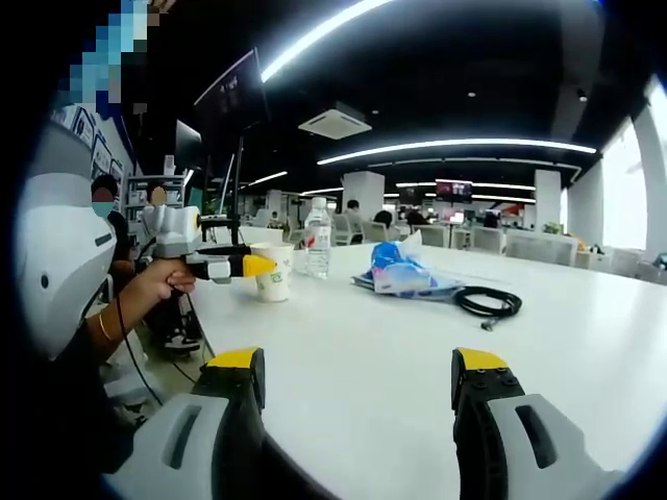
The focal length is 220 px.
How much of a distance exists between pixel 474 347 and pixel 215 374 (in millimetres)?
260

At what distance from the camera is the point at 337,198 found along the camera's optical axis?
17.128ft

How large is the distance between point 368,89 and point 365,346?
11.633ft

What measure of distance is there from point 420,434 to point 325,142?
5.092 m

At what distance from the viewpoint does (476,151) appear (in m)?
4.056

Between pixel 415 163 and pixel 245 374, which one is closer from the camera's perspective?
pixel 245 374

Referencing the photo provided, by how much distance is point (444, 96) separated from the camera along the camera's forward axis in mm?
2607

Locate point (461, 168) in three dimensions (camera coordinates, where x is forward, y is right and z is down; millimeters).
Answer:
(4684, 2661, -2077)

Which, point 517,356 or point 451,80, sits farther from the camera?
point 451,80

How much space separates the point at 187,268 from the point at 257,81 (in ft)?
2.563

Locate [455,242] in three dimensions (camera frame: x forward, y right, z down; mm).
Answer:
(2978, 1504, -160)

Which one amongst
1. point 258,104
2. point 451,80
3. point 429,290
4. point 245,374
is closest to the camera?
point 245,374

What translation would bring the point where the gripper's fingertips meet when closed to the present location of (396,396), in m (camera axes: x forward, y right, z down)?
(0.027, 0.026, 0.064)

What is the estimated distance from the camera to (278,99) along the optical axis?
2.798 metres

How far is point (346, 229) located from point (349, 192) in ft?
5.164

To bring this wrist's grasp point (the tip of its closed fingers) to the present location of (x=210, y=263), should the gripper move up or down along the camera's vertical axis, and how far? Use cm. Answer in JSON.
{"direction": "up", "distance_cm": 4.2}

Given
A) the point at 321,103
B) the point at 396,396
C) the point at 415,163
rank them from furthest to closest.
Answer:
the point at 415,163 > the point at 321,103 > the point at 396,396

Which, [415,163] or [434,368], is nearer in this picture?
[434,368]

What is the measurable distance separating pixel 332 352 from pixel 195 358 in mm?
1579

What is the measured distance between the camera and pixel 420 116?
3.321 meters

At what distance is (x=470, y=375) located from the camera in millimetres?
77

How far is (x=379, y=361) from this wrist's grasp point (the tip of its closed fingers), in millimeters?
96

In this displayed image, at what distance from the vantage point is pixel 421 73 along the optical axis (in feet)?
7.106

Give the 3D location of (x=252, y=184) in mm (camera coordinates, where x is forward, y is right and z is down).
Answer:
(4902, -2443, -1682)

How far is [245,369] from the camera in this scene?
8.2cm

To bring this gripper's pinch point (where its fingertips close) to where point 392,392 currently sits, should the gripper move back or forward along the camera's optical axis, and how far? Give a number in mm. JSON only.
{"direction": "forward", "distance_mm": 32}

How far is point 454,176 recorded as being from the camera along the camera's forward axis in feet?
15.707
